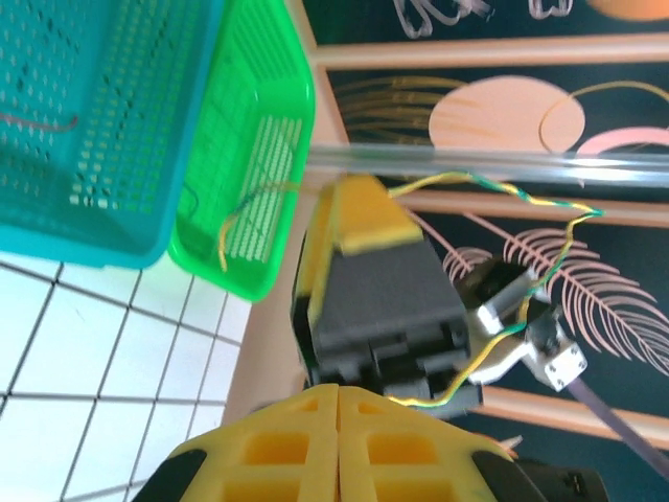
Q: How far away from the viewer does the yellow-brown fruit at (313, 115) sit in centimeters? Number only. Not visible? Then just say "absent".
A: absent
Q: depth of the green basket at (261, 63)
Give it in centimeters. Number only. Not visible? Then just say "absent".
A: 62.1
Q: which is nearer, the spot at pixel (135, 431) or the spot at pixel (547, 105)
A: spot at pixel (135, 431)
